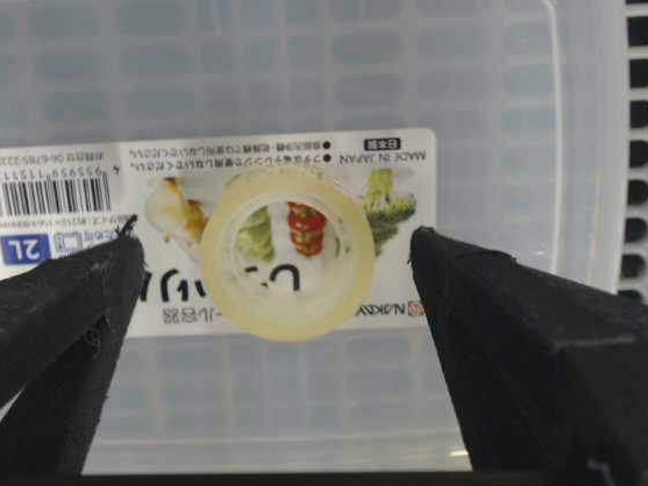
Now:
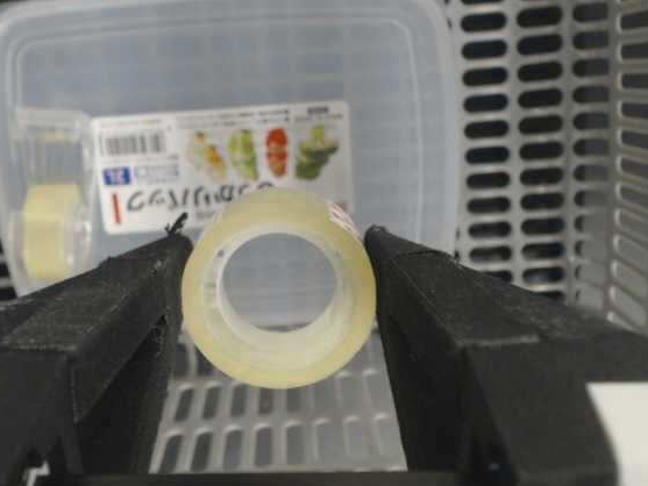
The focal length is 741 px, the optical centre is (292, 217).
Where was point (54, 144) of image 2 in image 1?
out of view
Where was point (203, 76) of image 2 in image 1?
[177, 78]
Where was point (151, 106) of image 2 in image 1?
[85, 130]
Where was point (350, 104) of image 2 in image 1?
[440, 134]
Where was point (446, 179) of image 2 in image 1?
[597, 266]
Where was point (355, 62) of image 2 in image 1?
[452, 59]
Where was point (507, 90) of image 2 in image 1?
out of view
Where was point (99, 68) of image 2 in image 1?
out of view
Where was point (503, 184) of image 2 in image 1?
[637, 238]
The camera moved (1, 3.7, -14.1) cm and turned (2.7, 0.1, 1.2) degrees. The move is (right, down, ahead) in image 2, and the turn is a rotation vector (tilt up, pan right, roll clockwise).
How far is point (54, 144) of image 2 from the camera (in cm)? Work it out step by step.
Match in image 1: out of view, so can't triangulate
Depth ≈ 29.6 cm
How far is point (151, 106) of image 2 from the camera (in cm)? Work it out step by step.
Match in image 1: (85, 130)
Lens distortion: small
With the camera's turn undone = (85, 130) rotated by (-2.7, -0.1, -1.2) degrees = (83, 170)
Parallax in x = 83 - 151 = -68 px
Pixels from centre = 83 - 292 = -209 px
Depth = (focal length · move right - pixels from centre · move ahead) / parallax = (741 · 1 - (-209) · (-14.1)) / (-68) = (741 - 2946.9) / (-68) = -2205.9 / (-68) = 32.4 cm
